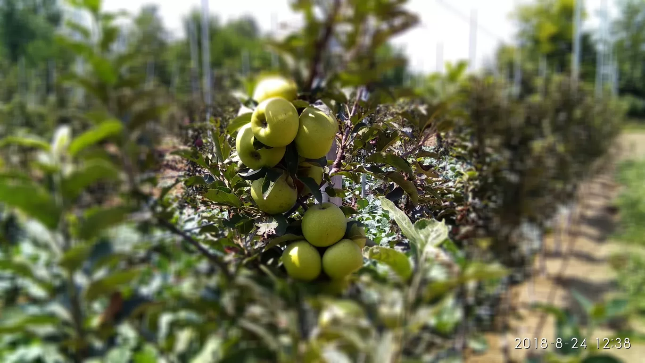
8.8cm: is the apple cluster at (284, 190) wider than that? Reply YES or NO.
YES

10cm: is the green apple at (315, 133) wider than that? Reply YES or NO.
NO

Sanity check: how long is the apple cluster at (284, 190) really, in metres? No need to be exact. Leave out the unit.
0.32

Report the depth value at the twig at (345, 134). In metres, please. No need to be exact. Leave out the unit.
0.92

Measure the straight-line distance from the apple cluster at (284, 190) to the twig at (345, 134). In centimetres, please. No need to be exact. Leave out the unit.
13

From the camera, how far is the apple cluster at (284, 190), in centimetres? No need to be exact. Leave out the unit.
93

